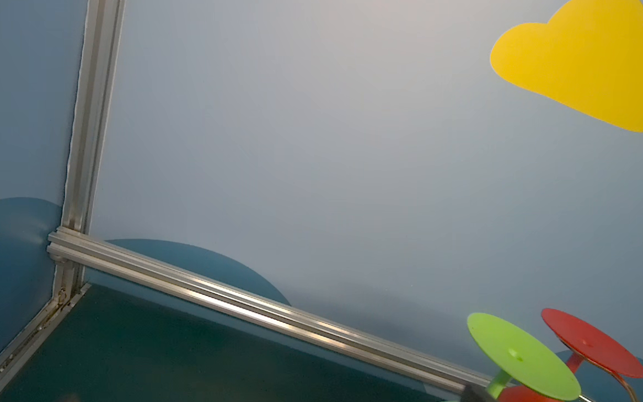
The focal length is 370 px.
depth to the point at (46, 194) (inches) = 18
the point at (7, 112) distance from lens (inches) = 14
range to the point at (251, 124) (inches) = 20
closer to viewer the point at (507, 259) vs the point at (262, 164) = point at (262, 164)
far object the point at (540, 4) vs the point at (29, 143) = point at (540, 4)
